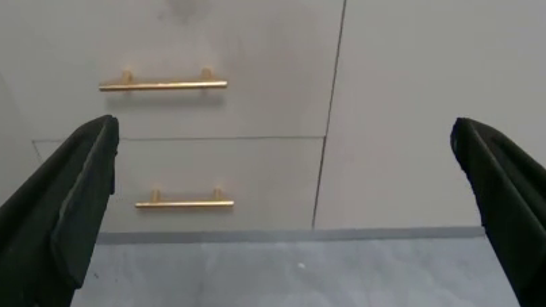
* **greater camera distance (the spot at (x=357, y=58), the spot at (x=266, y=138)):** spot at (x=266, y=138)
* **depth at the spot at (x=239, y=6) (centimetres):** 45.9
* **camera-to-spot at (x=54, y=89) distance (centimetres):** 52.7
* **lens-to-spot at (x=97, y=108) distance (centimetres):** 55.2
